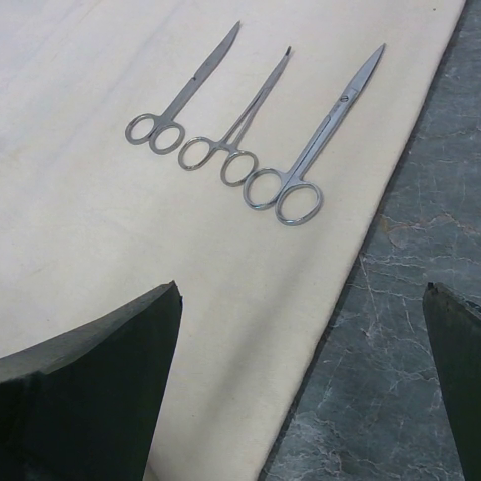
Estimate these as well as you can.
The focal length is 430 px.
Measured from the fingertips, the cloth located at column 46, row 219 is 25cm away.
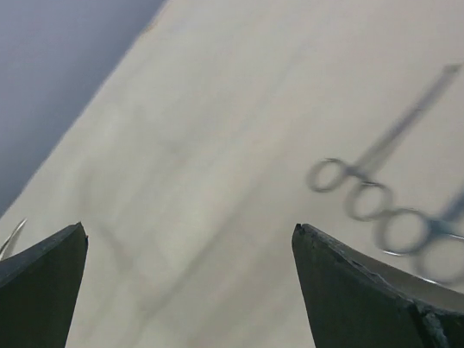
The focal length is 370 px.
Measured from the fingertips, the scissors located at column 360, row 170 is 16cm away.
